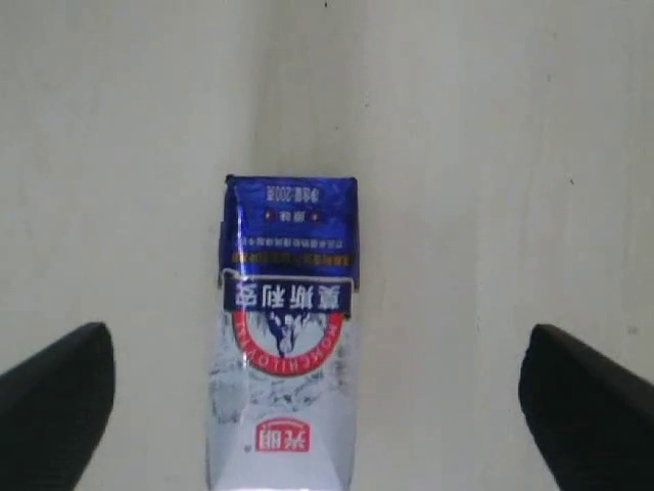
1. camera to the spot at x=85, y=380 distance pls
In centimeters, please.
Maybe 10.6 cm.
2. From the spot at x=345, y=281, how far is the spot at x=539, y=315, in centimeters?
The distance is about 9.3 cm.
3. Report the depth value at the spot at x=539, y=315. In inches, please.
Roughly 8.2 in.
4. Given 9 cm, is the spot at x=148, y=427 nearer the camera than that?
No.
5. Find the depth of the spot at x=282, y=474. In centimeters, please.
I'd estimate 15.9 cm.
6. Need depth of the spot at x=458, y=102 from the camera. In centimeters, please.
Roughly 21.5 cm from the viewpoint.
